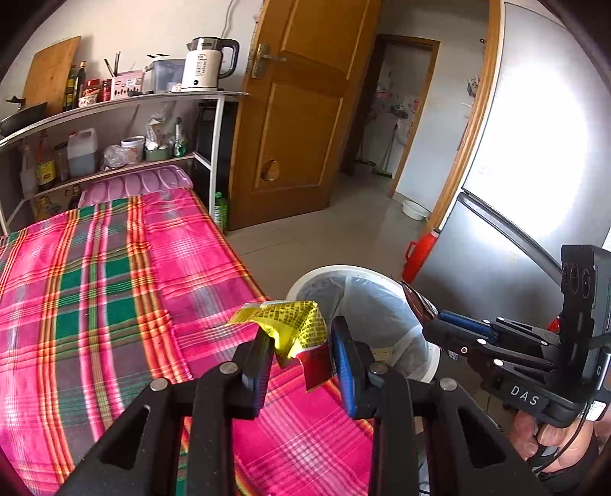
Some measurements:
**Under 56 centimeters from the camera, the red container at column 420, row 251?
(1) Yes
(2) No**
2

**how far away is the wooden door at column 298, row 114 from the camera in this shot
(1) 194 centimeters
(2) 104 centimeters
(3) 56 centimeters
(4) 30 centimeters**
2

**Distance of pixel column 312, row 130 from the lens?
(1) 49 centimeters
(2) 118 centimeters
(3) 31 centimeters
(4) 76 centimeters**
2

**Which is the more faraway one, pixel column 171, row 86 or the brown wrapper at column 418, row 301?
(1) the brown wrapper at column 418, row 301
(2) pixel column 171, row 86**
2

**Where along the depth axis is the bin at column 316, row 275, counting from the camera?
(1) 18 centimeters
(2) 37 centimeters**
2

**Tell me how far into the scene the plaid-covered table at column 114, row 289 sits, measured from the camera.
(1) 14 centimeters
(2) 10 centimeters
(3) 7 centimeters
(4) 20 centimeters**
4

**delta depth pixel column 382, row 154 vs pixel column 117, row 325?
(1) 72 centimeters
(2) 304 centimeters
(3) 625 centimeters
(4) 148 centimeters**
2

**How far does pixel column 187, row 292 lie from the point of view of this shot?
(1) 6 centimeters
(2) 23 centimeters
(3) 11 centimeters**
2

